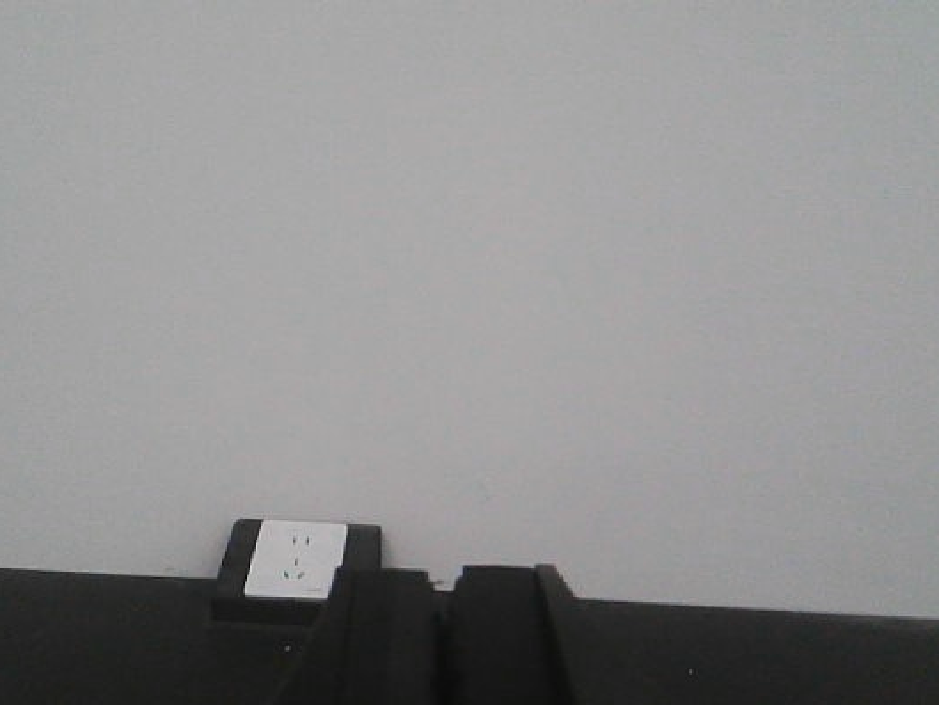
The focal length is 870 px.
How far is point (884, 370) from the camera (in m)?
0.805
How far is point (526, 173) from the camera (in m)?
0.786
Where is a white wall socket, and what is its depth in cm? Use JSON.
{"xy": [295, 558], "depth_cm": 82.9}
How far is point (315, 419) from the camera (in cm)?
84.5
